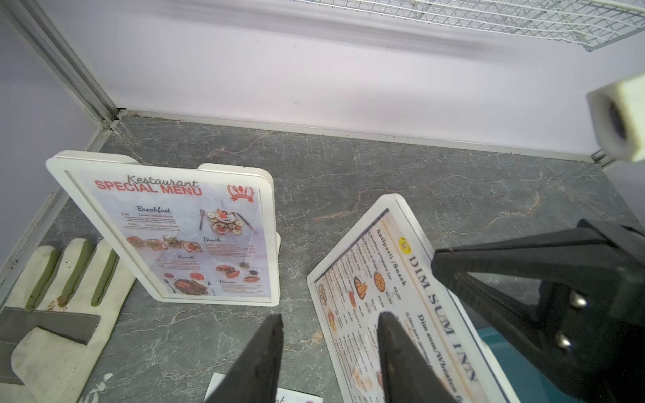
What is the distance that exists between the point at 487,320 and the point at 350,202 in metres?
0.315

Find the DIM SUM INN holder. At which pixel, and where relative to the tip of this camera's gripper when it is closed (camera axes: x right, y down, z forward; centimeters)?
(397, 204), offset (5.7, -4.6, 8.3)

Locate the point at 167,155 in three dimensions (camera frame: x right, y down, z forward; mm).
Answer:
(-303, -78, 435)

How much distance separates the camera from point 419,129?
1.752 ft

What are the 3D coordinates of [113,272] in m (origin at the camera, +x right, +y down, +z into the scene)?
(-0.299, 0.098, 0.319)

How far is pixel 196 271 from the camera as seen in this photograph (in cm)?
26.5

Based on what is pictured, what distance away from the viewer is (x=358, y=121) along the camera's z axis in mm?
518

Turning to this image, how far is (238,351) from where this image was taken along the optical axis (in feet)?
0.980

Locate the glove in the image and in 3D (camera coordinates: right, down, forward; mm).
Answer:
(59, 359), at (-317, 180, 269)

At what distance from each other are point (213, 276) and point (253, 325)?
0.312 feet

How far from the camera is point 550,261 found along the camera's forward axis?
0.101 metres

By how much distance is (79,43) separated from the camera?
401 millimetres

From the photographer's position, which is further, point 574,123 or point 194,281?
point 574,123

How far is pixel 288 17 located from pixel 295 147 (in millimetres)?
207

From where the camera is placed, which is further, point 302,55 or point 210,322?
point 302,55

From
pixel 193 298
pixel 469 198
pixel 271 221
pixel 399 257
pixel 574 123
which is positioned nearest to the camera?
pixel 399 257

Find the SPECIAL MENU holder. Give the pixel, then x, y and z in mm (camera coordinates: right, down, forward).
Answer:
[63, 161], at (-197, -26, 170)

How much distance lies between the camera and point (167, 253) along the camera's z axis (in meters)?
0.243

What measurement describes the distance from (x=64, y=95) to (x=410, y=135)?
70.0 centimetres

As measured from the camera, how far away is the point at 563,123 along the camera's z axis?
1.721 ft
